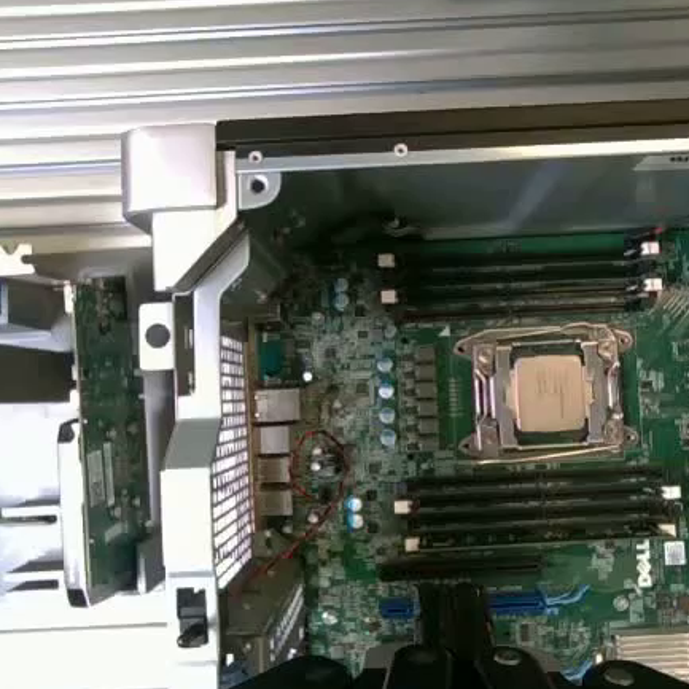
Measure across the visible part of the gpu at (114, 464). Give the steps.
Real size ≈ 16.3 cm
Edges: (104, 279), (121, 590)
Size in pixels = √((121 - 104)² + (590 - 279)²) = 311 px
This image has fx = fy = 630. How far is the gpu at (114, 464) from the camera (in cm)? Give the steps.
Depth = focal length · real size / size in pixels = 630 · 16.3 / 311 = 33.0 cm
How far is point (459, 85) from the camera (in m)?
0.390
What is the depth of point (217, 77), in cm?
39.1
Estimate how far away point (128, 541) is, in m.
0.334
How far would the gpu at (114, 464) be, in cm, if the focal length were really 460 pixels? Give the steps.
Depth = focal length · real size / size in pixels = 460 · 16.3 / 311 = 24.1 cm
